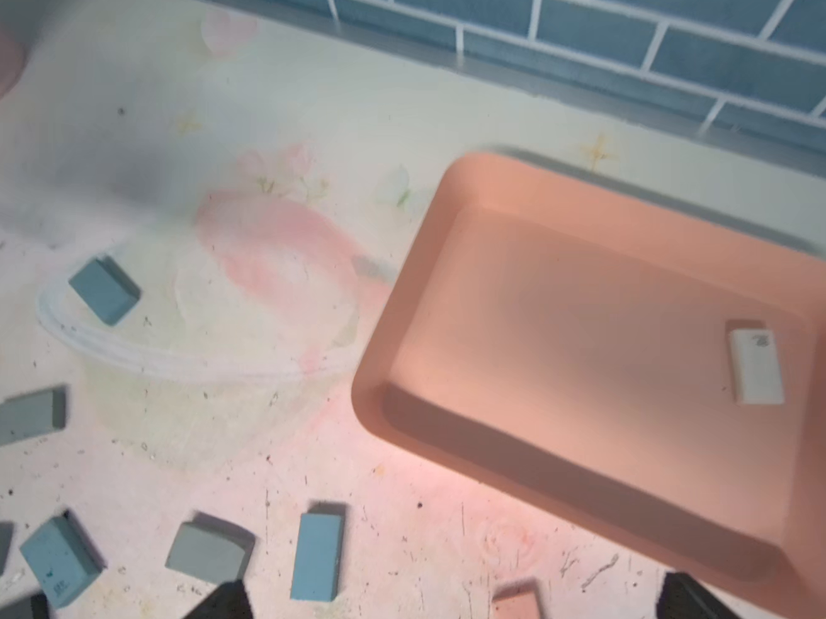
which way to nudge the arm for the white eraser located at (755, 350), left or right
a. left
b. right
b

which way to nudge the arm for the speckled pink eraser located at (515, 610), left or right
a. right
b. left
a

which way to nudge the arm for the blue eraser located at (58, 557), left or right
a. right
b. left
b

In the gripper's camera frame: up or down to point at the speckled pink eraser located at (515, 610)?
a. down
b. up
a

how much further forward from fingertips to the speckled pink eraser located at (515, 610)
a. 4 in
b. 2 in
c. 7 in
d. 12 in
a

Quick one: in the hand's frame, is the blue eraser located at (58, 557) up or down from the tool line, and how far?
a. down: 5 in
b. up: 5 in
a

